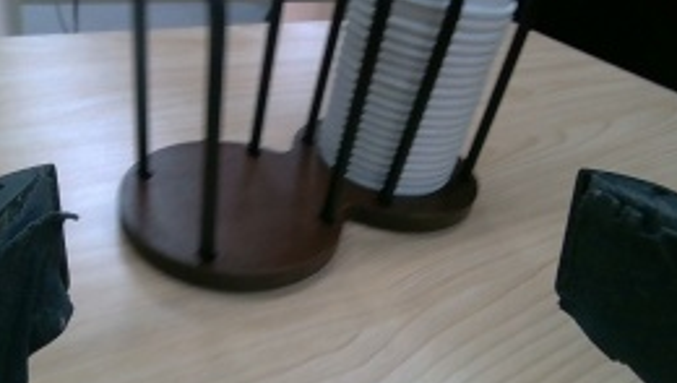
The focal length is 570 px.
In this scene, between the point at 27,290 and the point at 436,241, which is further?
the point at 436,241

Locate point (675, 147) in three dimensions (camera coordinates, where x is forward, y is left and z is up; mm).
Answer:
(476, -257, 34)

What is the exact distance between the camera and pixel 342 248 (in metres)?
0.274

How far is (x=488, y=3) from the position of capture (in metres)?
0.257

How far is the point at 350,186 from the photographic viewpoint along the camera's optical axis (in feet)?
0.978

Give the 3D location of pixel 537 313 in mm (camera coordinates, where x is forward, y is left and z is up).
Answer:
(268, -87, -55)

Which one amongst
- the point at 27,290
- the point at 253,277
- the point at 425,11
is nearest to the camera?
the point at 27,290

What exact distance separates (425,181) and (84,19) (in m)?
1.481

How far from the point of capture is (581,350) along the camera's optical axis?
25.5 cm

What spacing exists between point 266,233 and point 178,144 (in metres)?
0.082

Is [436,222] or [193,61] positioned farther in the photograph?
[193,61]

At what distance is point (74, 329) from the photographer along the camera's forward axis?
0.650 feet

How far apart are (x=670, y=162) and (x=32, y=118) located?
439mm

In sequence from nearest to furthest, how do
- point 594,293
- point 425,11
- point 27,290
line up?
point 27,290 < point 594,293 < point 425,11

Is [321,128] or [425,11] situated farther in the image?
[321,128]

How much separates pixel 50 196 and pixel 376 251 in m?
0.206

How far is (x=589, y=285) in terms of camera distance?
9.8 cm

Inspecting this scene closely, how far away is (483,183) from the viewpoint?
35.8 cm

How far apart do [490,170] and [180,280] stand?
0.222 metres

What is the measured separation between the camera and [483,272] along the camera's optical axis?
0.284 metres

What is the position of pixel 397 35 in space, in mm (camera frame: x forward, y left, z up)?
(260, -25, 70)

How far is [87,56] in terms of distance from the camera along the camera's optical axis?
39.4 centimetres
